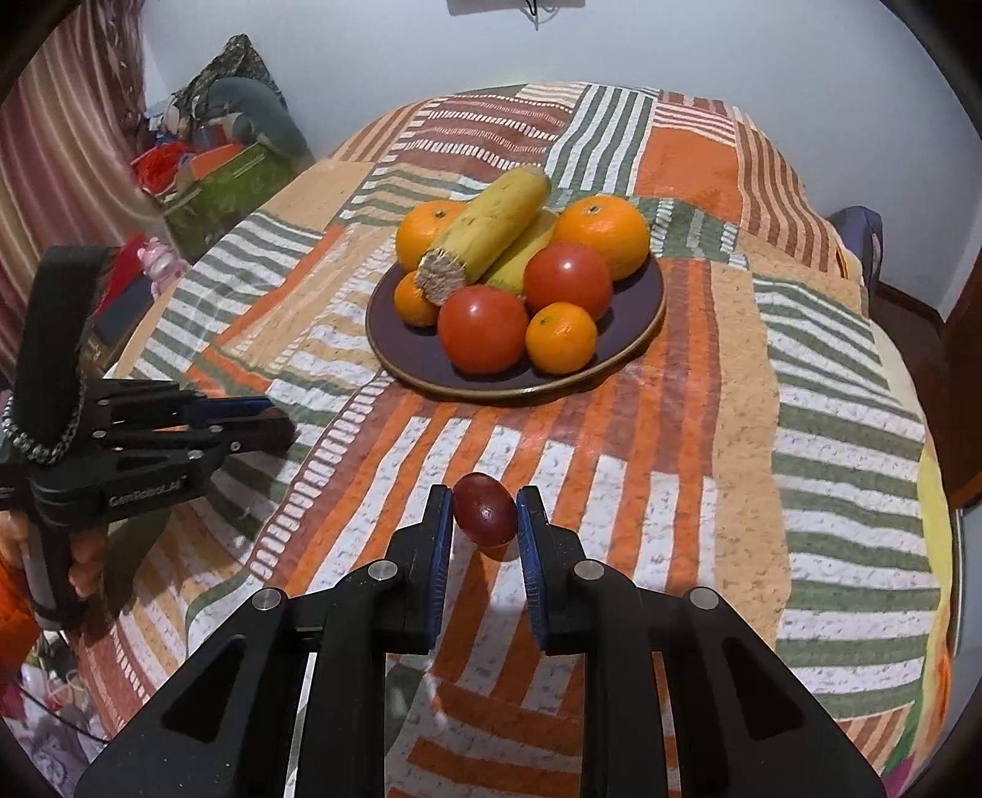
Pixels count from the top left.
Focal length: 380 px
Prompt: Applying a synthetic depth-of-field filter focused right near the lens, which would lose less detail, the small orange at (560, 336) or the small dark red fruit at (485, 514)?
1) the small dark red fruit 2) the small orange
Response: 1)

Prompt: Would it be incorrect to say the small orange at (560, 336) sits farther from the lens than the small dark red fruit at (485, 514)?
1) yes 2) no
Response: 2)

